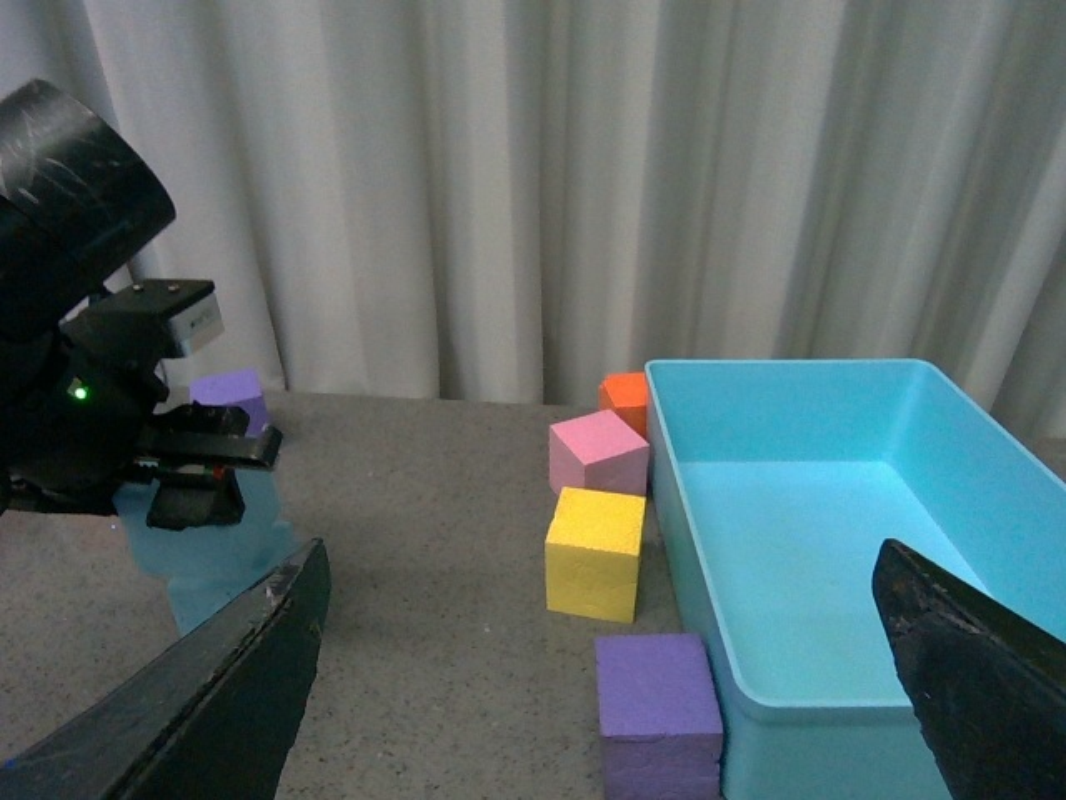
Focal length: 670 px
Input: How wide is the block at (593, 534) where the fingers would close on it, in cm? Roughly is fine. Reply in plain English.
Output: The breadth of the block at (593, 534) is about 6 centimetres.
